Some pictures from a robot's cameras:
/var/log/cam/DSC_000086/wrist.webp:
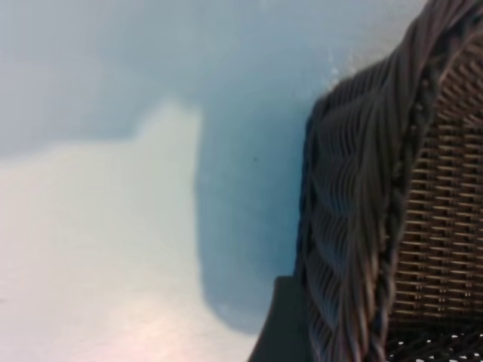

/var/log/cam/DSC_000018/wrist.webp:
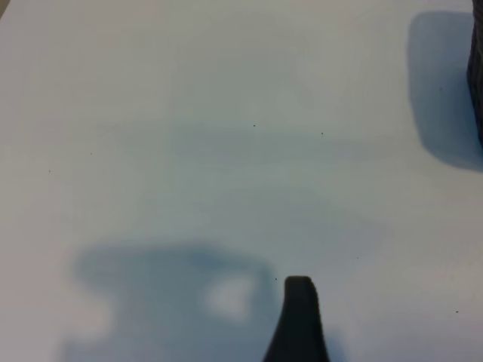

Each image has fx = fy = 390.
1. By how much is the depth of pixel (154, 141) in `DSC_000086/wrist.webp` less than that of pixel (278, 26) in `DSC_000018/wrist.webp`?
0.181 meters
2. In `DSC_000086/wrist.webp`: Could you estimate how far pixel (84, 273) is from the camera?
About 0.171 meters
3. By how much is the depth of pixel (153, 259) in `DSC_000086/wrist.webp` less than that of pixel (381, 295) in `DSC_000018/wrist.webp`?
0.057 meters
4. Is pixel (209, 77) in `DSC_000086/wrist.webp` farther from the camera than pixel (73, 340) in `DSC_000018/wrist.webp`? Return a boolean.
False
